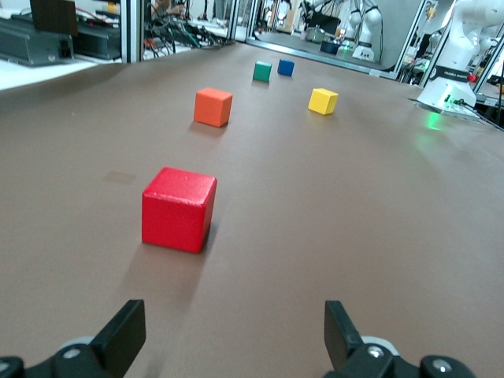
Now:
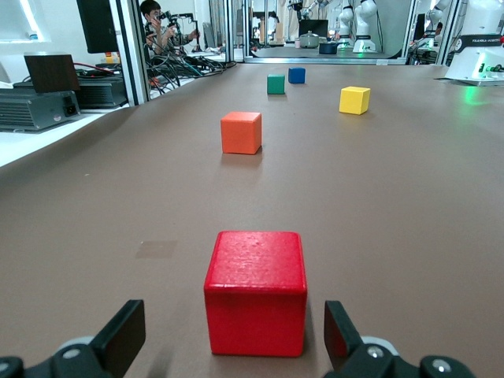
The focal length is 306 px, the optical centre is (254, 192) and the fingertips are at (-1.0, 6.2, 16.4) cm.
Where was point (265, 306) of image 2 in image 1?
[178, 212]
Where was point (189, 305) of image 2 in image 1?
[135, 214]
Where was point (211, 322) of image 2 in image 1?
[144, 218]
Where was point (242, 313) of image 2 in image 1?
[164, 215]
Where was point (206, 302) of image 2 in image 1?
[142, 202]
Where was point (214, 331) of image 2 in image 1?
[145, 224]
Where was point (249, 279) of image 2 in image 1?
[172, 194]
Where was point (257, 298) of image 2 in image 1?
[174, 206]
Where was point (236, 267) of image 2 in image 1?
[167, 187]
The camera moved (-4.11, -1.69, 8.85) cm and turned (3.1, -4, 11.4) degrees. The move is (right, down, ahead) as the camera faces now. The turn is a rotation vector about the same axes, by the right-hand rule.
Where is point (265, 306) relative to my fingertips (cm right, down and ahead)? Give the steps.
Match in image 1: (178, 212)
Lens distortion: small
Corrected for the turn = (178, 212) rotated by (-3.1, 4, -11.4) degrees = (207, 241)
Shift in y = 241 - 306 = -65 px
Pixels from centre = 241 - 192 = 49 px
Depth = (focal length * move down - pixels from centre * move ahead) / shift = (306 * (-1.69) - 49 * 8.85) / (-65) = (-517.14 - 433.65) / (-65) = -950.79 / (-65) = 14.6 cm
Right of the camera = (x - centre x) * depth / focal length = (265 - 254) * 14.6 / 306 = 0.5 cm
Down from the camera = (y - centre y) * depth / focal length = (306 - 192) * 14.6 / 306 = 5.4 cm
From the fingertips = (right, down, depth) - fingertips = (0.5, 5.4, 14.6) - (-1.0, 6.2, 16.4) = (1.5, -0.8, -1.8) cm
Would the fingertips close on that exact spot? yes
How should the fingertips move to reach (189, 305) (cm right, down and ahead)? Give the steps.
Match in image 1: (135, 214)
Lens distortion: small
Corrected for the turn = (135, 214) rotated by (-3.1, 4, -11.4) degrees = (166, 251)
Shift in y = 251 - 305 = -54 px
Pixels from centre = 251 - 192 = 59 px
Depth = (focal length * move down - pixels from centre * move ahead) / shift = (306 * (-1.69) - 59 * 8.85) / (-54) = (-517.14 - 522.15) / (-54) = -1039.29 / (-54) = 19.2 cm
Right of the camera = (x - centre x) * depth / focal length = (189 - 254) * 19.2 / 306 = -4.1 cm
Down from the camera = (y - centre y) * depth / focal length = (305 - 192) * 19.2 / 306 = 7.1 cm
From the fingertips = (right, down, depth) - fingertips = (-4.1, 7.1, 19.2) - (-1.0, 6.2, 16.4) = (-3.1, 0.9, 2.8) cm
Would the fingertips close on that exact spot? no
